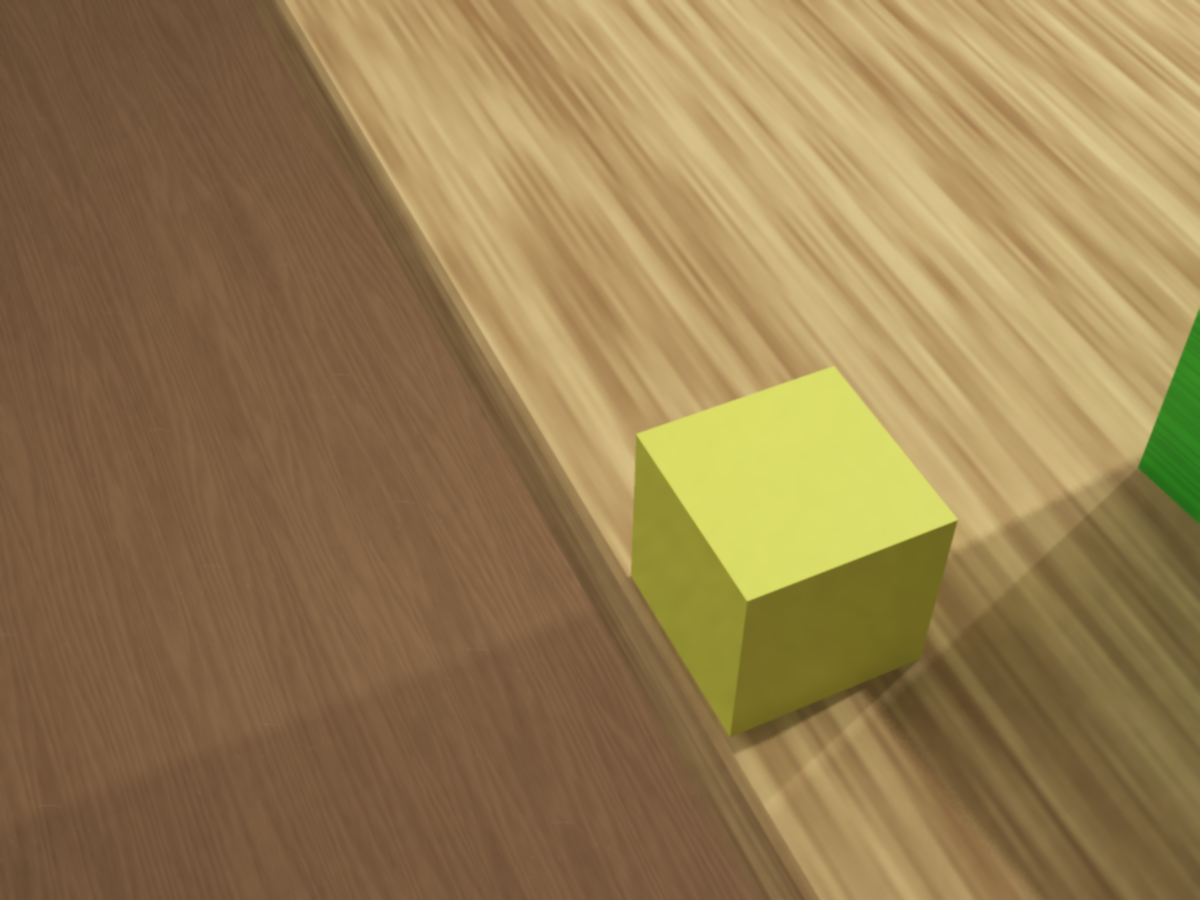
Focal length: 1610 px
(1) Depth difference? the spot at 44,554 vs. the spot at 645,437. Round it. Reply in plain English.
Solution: The spot at 44,554 is farther by 1.16 m.
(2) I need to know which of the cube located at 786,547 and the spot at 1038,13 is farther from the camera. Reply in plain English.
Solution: The spot at 1038,13, I'd say.
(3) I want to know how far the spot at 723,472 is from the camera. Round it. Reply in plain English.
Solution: About 0.33 m.
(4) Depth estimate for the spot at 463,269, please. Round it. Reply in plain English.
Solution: The depth is 0.44 m.
